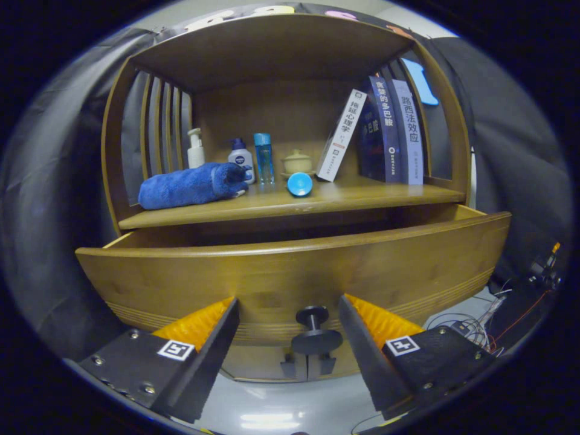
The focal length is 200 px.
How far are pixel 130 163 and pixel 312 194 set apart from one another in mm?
631

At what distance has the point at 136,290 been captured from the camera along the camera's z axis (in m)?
0.14

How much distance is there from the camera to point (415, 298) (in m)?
0.14

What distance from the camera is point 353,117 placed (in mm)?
347

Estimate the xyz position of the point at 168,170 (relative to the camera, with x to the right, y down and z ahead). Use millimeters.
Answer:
(-266, -121, 364)

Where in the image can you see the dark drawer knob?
[315,332]

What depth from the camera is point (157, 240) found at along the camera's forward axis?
26.5cm

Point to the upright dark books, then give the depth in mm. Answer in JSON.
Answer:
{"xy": [390, 130], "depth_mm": 310}

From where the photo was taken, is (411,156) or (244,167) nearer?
(411,156)

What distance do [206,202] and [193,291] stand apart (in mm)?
177

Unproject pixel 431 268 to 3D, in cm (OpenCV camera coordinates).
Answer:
(12.7, 5.1, 13.8)

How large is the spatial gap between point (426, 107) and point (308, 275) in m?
0.90

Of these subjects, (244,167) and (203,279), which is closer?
(203,279)

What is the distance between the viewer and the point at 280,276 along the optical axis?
13.3 centimetres

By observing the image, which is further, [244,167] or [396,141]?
[244,167]

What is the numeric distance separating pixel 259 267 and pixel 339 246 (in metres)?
0.06

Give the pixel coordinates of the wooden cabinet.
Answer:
(284, 54)

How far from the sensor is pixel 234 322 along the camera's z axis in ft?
0.39

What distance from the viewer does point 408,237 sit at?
12.9 centimetres

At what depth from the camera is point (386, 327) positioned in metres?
0.09
